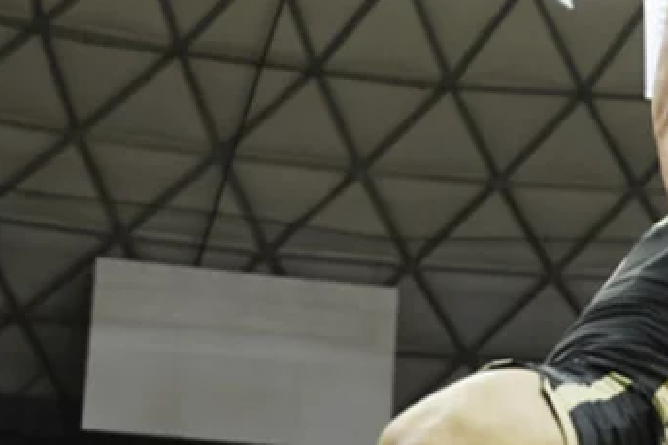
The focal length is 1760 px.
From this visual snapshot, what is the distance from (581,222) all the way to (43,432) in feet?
25.1

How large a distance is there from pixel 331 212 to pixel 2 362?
15.6ft

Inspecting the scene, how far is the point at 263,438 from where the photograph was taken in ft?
74.5

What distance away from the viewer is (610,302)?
4126 millimetres

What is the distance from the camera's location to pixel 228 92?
2254 centimetres

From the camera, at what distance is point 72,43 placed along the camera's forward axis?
71.6 ft

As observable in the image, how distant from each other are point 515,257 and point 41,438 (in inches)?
265

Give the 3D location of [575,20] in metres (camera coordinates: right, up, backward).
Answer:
(3.01, 2.52, -21.82)

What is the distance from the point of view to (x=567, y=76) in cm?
2250

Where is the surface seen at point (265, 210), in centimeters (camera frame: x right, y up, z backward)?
(-92, 16, -2359)

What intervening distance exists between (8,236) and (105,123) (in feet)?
6.47

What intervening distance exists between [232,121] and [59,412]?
455 centimetres

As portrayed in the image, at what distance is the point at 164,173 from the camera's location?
75.6ft

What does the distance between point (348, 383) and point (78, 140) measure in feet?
15.3

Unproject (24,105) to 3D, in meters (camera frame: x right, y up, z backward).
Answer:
(-3.85, 1.45, -22.16)

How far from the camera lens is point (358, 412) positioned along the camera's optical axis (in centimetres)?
2289

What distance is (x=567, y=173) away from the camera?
2330 cm

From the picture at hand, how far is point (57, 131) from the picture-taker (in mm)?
22494
